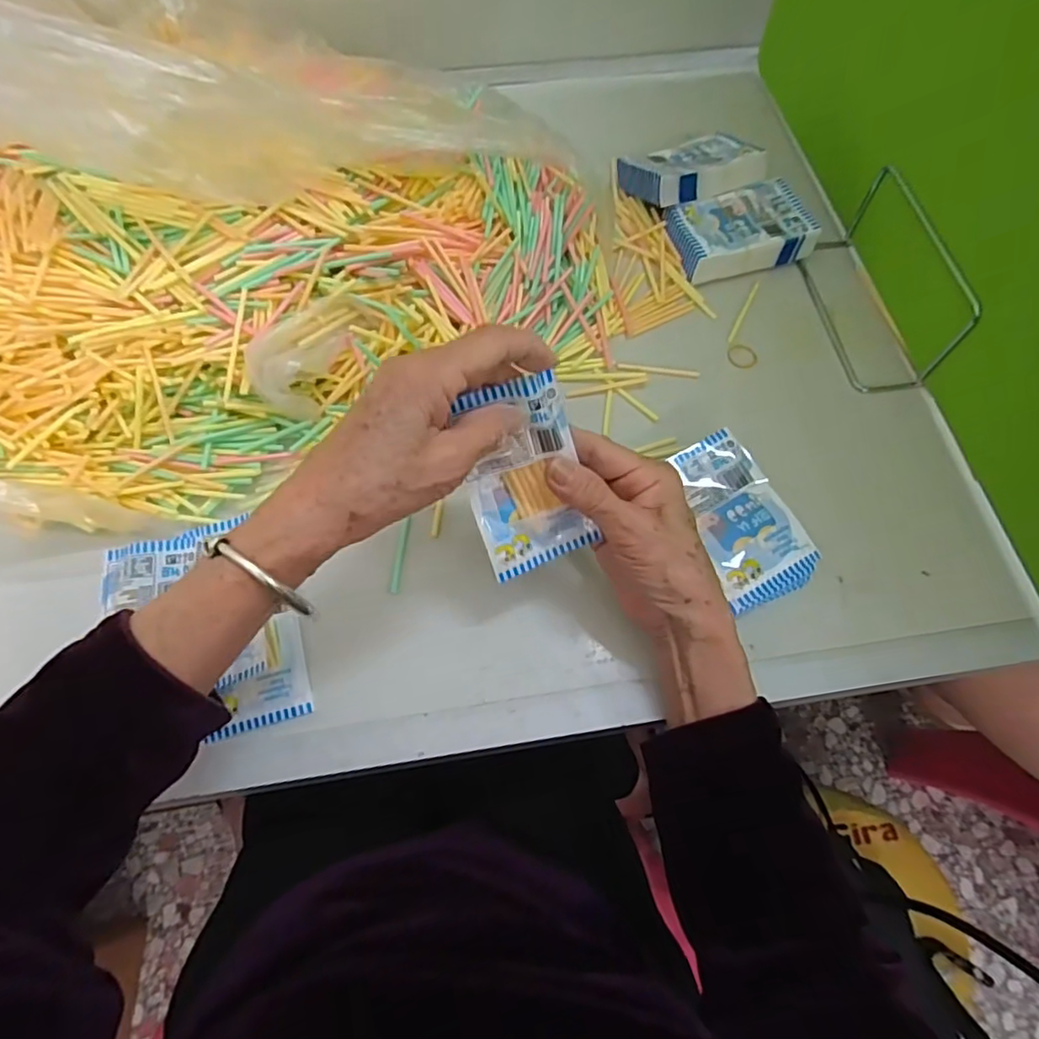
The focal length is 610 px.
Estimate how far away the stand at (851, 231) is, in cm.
45.6
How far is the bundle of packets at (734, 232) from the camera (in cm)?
50.7
